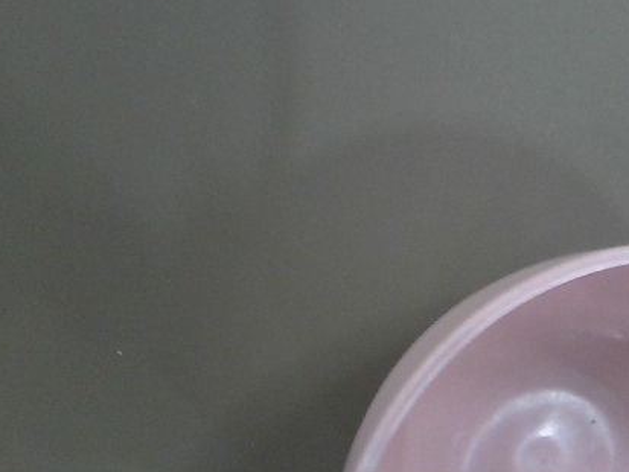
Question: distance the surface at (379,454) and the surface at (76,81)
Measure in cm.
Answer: 12.0

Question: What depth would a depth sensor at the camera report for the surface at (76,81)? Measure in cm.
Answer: 17.4

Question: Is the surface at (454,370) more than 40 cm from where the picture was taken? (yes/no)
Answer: No

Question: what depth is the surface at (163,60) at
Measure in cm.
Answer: 17.6

